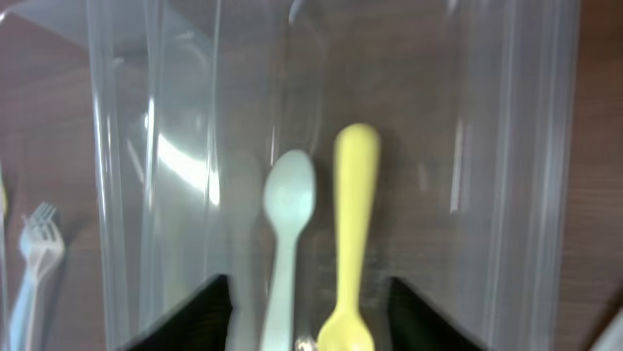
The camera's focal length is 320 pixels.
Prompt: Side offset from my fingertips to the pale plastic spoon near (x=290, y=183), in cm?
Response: Looks like 1.2 cm left.

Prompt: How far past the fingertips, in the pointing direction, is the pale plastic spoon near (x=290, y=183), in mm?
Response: The pale plastic spoon near (x=290, y=183) is 107 mm ahead.

